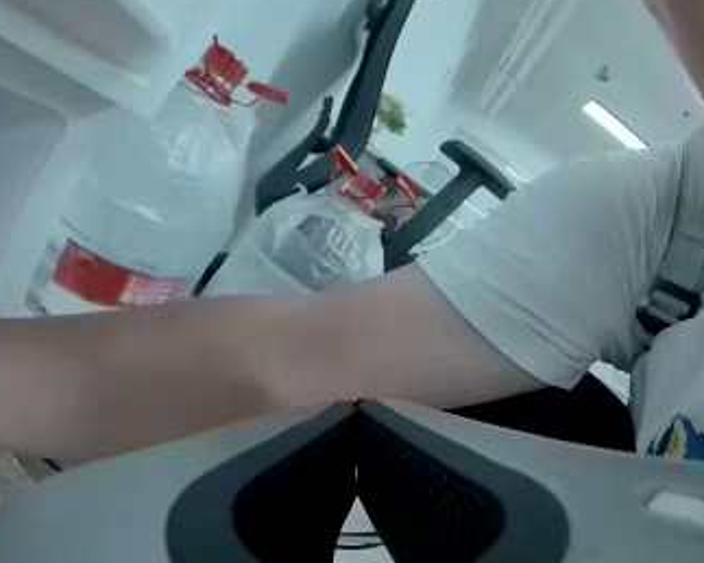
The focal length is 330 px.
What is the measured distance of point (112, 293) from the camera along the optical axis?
32.7 centimetres

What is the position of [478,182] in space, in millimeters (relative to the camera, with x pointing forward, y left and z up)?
(686, -286, 219)

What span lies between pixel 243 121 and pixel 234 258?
22.9 cm

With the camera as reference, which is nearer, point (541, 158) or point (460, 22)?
point (460, 22)

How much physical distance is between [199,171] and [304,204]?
184 millimetres

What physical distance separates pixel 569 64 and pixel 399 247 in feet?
10.010

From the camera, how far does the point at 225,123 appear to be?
13.77 inches

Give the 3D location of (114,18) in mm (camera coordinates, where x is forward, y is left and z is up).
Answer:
(113, 124, 129)

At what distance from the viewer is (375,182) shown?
1.799 ft

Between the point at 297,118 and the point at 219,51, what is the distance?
653 mm

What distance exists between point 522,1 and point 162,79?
9.613ft

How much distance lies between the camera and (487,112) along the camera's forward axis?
3.435 metres

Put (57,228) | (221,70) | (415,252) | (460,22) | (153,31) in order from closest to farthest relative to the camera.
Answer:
(153,31)
(57,228)
(221,70)
(415,252)
(460,22)

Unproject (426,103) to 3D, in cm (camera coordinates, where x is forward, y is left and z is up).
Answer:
(243.5, -62.2, 146.9)

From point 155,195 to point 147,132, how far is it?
0.220 ft

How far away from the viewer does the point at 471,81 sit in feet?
10.042

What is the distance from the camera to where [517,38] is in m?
2.116

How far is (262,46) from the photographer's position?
0.611 meters

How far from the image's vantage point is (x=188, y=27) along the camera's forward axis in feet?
0.577

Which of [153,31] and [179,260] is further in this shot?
[179,260]

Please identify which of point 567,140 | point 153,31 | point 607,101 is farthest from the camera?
point 567,140

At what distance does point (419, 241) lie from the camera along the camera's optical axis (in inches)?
27.79

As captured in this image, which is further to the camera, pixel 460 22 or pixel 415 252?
pixel 460 22
